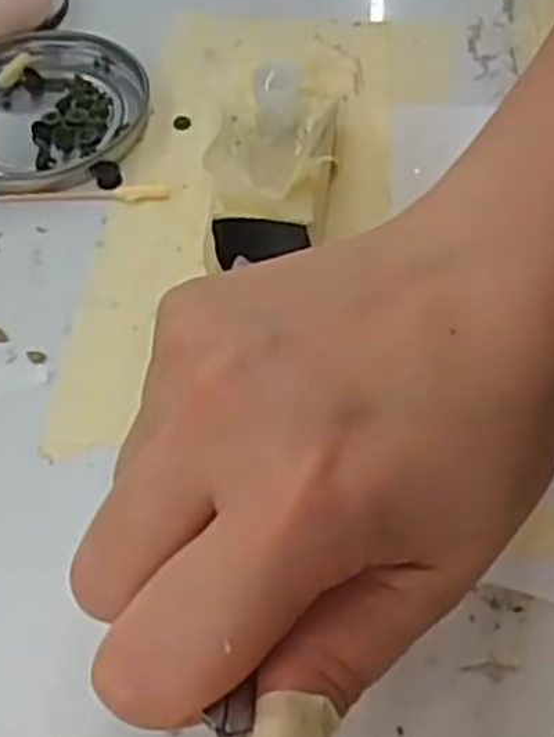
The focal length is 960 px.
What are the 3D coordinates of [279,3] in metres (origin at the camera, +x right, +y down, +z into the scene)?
(0.001, -0.157, 0.406)

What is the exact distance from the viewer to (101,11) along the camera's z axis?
1.306 ft

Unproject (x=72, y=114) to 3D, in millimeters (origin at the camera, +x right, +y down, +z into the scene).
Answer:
(-73, -91, 338)

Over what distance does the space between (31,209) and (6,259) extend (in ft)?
0.066

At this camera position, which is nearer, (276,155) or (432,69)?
(276,155)

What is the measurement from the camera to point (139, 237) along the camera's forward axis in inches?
12.03

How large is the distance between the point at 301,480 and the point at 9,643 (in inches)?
4.44

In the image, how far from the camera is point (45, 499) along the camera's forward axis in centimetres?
25.3

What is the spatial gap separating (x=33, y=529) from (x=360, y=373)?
0.394 ft

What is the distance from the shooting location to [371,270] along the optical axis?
7.46 inches

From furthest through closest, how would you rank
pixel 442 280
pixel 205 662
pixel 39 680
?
pixel 39 680, pixel 442 280, pixel 205 662

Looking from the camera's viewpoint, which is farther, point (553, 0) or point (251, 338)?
point (553, 0)

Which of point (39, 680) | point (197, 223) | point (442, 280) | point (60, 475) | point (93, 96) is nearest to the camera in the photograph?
point (442, 280)

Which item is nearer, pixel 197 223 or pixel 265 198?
pixel 265 198

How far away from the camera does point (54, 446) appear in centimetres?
26.2

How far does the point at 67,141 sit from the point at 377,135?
108 millimetres

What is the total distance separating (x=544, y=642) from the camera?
0.226 m

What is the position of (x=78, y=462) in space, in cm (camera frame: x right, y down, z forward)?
(-5.4, 2.5, 25.8)

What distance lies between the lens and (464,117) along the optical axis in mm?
335

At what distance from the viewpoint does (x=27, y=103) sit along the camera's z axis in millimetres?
348

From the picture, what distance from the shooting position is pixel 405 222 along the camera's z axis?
20.4 cm

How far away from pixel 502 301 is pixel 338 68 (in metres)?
0.141

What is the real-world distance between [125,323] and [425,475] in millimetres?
146
